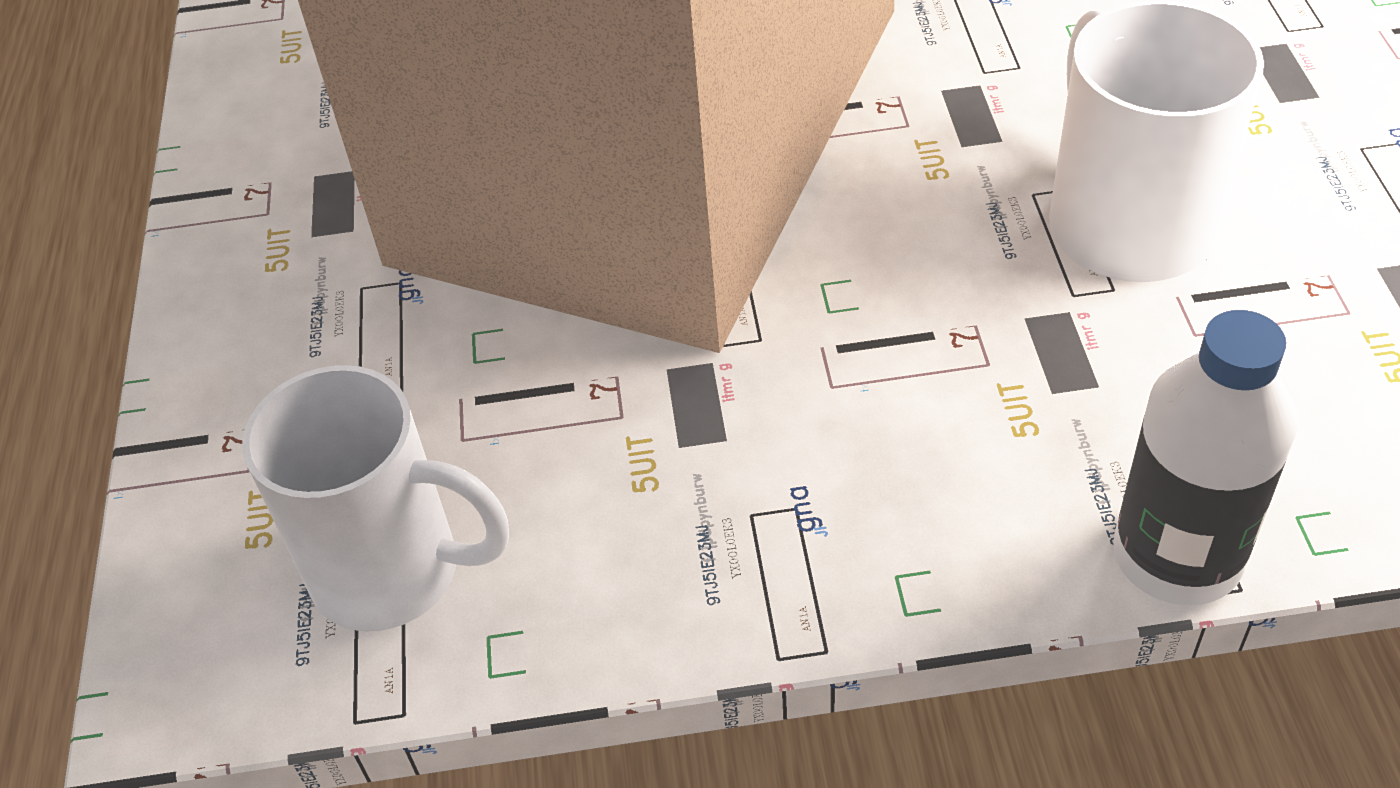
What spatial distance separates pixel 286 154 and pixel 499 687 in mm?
394

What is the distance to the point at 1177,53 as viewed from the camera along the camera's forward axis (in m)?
0.789

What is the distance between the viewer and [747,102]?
726 mm

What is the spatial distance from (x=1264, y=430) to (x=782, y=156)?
1.009 feet

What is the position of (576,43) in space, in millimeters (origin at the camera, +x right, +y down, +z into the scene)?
(-53, -152, 663)

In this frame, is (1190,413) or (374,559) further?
(374,559)

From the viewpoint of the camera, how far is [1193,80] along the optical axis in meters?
0.795

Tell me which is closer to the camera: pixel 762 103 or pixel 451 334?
pixel 762 103

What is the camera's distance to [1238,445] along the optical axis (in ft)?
1.953

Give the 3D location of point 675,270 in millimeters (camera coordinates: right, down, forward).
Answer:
(-12, -61, 752)

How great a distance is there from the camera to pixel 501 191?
0.758m

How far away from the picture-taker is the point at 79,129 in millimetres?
2355

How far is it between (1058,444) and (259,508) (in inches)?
15.25

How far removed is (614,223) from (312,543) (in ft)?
0.703

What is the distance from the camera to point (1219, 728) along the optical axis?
5.256 ft

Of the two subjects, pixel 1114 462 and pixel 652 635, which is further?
pixel 1114 462

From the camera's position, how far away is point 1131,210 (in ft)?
2.510

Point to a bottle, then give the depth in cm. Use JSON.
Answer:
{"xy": [1207, 463], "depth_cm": 60.1}
